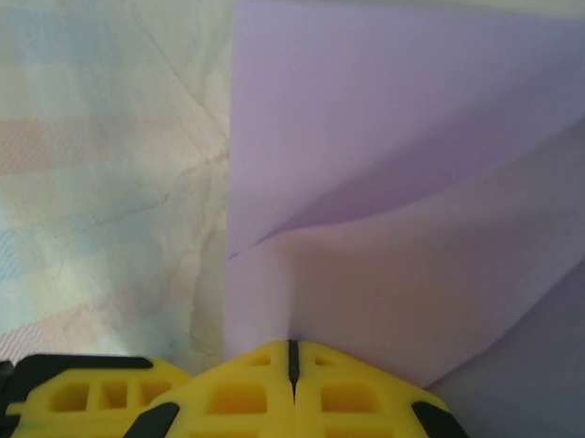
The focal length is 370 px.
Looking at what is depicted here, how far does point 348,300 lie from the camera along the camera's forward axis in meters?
0.08

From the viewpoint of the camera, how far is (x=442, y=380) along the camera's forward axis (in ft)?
0.23

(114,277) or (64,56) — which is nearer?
(64,56)

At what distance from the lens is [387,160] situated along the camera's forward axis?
6.5 centimetres

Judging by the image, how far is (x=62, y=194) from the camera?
180mm

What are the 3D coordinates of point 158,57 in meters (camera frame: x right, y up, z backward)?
(-0.036, 0.044, -0.101)

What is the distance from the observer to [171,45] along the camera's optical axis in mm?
96

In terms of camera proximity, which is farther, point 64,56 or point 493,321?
point 64,56

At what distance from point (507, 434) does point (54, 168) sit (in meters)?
0.20

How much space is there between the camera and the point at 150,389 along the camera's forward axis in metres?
0.12

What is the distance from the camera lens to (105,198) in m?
0.15

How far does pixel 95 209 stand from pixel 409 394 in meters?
0.14

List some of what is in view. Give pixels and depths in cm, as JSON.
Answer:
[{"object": "paper", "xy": [397, 165], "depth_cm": 6.4}]

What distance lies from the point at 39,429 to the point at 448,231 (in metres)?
0.11

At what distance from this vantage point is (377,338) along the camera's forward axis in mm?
76

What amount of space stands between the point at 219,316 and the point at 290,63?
0.252 feet

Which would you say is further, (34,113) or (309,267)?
(34,113)

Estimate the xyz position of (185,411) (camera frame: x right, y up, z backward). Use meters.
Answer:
(-0.018, -0.032, -0.061)
